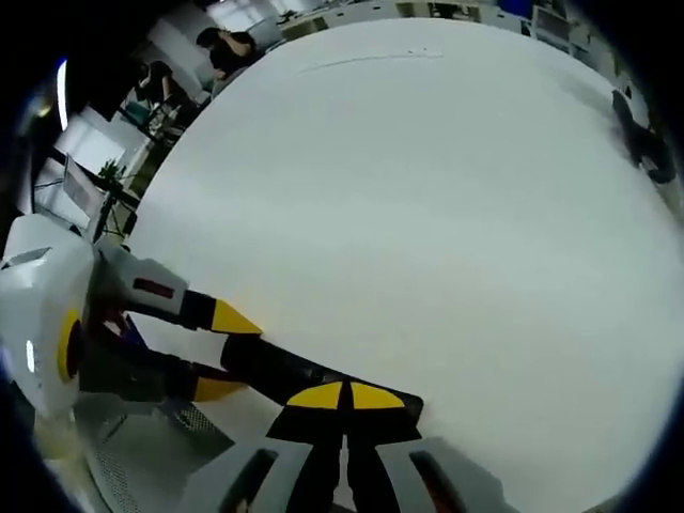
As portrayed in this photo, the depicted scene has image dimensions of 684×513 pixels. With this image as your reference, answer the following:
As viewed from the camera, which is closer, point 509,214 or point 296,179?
point 509,214

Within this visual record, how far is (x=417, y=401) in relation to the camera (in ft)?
0.36

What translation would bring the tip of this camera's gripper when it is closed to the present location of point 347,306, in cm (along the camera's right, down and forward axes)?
(-0.9, -3.4, 2.2)

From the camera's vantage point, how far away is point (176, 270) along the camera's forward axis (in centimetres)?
23.6

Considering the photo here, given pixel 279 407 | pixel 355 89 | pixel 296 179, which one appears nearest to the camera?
pixel 279 407

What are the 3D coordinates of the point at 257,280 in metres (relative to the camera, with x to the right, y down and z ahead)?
(-0.074, 0.005, 0.182)

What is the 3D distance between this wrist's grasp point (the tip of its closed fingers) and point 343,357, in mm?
17

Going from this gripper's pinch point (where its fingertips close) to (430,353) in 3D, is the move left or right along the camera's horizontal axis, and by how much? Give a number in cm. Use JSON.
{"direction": "right", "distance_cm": 4.1}

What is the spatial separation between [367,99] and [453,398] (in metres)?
0.31

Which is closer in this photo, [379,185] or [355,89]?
[379,185]

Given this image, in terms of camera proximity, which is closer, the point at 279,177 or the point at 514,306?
the point at 514,306

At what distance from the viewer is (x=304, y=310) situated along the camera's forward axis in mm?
160

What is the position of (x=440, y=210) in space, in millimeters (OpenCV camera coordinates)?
(70, -46, 148)

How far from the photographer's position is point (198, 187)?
0.923 ft

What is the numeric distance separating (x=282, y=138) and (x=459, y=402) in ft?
1.03

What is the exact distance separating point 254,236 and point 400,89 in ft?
0.82

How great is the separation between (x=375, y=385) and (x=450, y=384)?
1.83 inches

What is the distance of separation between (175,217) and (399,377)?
377 mm

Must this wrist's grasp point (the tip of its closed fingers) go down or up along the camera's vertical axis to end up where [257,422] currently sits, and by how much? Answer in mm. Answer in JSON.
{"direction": "down", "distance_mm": 64}

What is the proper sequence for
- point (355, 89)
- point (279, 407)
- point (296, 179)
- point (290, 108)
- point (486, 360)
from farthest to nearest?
1. point (290, 108)
2. point (355, 89)
3. point (296, 179)
4. point (279, 407)
5. point (486, 360)

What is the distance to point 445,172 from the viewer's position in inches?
6.09

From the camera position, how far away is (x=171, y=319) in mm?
106

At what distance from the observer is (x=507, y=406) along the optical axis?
0.10 m

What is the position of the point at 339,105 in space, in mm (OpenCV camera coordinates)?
(-6, -214, 227)

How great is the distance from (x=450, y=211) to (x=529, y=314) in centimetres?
9.1

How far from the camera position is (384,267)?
150 mm

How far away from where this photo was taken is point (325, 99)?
242 millimetres
